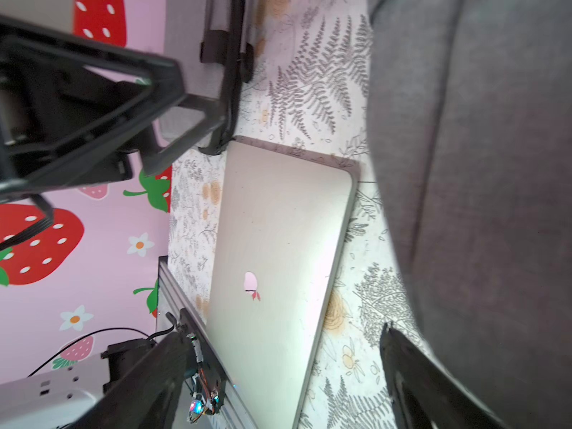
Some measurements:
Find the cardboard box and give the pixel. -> not in this picture
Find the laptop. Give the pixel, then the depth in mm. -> x=277, y=241, 258 mm
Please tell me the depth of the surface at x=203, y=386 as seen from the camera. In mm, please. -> 413 mm
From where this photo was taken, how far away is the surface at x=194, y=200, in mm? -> 477 mm
